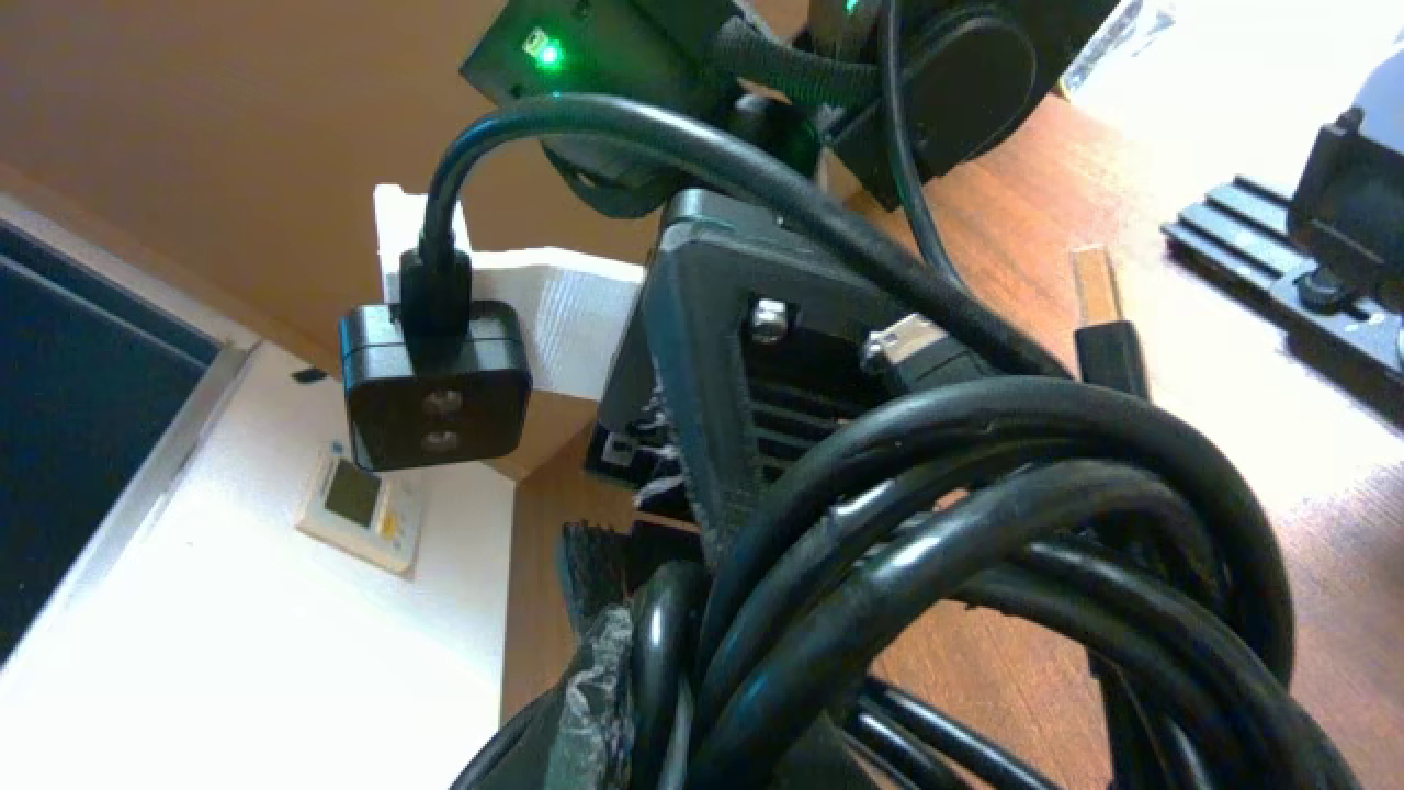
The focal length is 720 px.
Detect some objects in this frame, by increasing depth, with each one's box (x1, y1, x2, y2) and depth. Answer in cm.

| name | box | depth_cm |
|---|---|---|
| black plastic mount | [588, 189, 906, 562] | 12.8 |
| white wall thermostat | [296, 443, 421, 573] | 76.8 |

